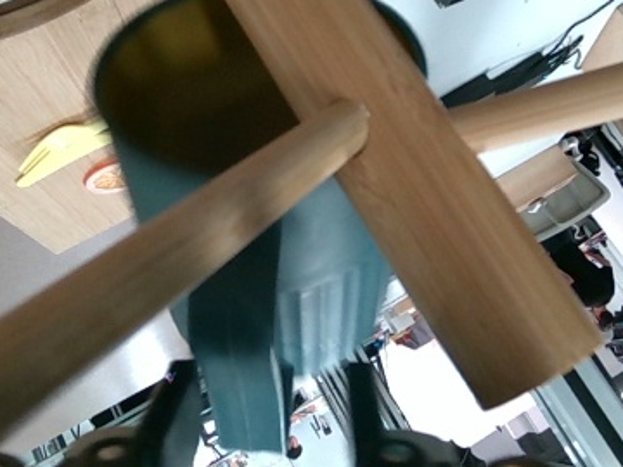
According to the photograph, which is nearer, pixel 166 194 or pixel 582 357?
pixel 582 357

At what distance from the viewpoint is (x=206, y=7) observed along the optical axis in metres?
0.146

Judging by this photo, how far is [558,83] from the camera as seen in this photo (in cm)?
11.6

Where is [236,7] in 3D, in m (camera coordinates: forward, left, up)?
(0.128, 0.015, 0.044)

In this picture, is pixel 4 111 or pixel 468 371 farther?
pixel 4 111

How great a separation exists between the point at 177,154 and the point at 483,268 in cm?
6.7

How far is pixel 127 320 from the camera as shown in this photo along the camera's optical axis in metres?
0.092

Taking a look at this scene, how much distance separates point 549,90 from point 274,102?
0.177 feet

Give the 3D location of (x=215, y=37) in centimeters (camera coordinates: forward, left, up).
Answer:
(14.3, 2.1, 4.3)

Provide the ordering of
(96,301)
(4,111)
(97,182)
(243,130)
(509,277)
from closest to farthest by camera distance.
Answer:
(96,301), (509,277), (243,130), (4,111), (97,182)

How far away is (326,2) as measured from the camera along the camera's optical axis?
0.120 m

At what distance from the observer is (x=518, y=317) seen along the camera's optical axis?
108mm

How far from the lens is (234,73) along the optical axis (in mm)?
140

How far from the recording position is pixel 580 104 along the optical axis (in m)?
0.114

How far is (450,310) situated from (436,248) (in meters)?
0.011

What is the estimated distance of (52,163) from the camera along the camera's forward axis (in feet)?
1.640

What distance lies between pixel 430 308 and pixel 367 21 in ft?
0.173

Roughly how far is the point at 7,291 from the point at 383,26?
0.692 m

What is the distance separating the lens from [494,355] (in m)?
0.110

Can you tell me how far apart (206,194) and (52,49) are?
340mm

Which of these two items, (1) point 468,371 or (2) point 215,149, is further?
(2) point 215,149

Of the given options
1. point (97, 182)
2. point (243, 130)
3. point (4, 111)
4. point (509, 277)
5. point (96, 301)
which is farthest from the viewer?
point (97, 182)

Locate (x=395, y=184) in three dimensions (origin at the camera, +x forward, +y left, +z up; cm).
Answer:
(11.6, -1.4, 0.9)
